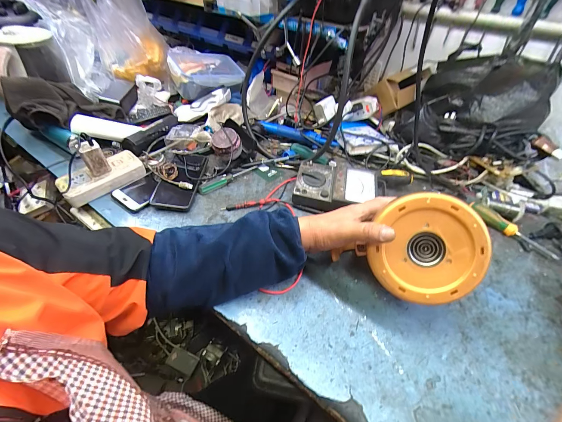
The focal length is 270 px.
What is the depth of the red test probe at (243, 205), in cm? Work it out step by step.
Edges: (221, 209), (264, 203)
True size parallel to the image plane ≈ 8.6 cm
Size in the image = √((264 - 221)² + (209 - 203)²) = 43 px
Depth = focal length × true size / size in the image = 270 × 8.6 / 43 = 54.0 cm
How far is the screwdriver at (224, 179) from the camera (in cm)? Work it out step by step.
Edges: (198, 191), (257, 167)
True size parallel to the image plane ≈ 13.8 cm
Size in the image = √((257 - 198)² + (191 - 167)²) = 64 px
Depth = focal length × true size / size in the image = 270 × 13.8 / 64 = 58.2 cm
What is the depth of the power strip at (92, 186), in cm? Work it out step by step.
Edges: (62, 195), (139, 159)
True size parallel to the image plane ≈ 17.1 cm
Size in the image = √((139 - 62)² + (195 - 159)²) = 85 px
Depth = focal length × true size / size in the image = 270 × 17.1 / 85 = 54.3 cm
